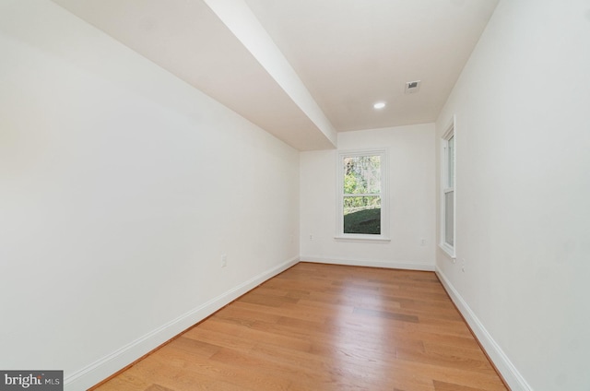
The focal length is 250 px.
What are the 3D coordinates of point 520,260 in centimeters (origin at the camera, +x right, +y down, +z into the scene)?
(126, 36, 142)

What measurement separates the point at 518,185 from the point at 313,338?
5.79 feet

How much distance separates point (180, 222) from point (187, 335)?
94 cm

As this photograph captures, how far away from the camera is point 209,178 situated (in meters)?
2.53

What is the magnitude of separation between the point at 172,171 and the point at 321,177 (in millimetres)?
3163

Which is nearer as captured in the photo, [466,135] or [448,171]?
[466,135]

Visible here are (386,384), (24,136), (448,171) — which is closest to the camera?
(24,136)

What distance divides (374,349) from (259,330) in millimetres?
955

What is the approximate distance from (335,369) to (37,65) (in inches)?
95.7

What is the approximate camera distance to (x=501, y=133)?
1.67 meters

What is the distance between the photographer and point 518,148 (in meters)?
1.45

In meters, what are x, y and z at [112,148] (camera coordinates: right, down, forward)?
(-1.18, -0.31, 1.64)

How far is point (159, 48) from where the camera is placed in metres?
1.73

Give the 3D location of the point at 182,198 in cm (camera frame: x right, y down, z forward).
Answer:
(-97, 3, 219)

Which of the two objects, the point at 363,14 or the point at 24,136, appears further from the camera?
the point at 363,14

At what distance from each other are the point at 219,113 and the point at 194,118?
0.40 meters

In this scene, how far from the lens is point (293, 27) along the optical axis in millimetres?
1940

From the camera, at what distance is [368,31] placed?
2.00m

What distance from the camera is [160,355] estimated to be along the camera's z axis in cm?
183

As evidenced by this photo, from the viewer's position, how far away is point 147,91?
6.15 feet

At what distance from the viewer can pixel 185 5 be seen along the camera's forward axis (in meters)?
1.34

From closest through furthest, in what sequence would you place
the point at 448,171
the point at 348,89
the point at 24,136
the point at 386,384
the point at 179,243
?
the point at 24,136 < the point at 386,384 < the point at 179,243 < the point at 348,89 < the point at 448,171

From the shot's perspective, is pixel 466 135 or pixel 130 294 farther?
pixel 466 135
